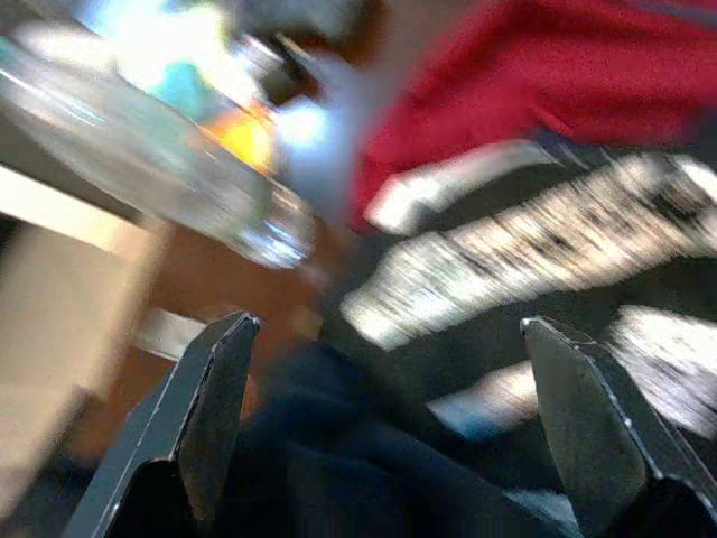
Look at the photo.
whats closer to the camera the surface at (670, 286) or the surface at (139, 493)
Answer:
the surface at (139, 493)
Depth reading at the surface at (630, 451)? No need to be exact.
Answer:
7 cm
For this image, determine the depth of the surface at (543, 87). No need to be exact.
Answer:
30 cm
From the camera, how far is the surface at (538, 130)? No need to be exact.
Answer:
30 cm
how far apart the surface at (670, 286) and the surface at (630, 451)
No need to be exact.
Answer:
12 cm
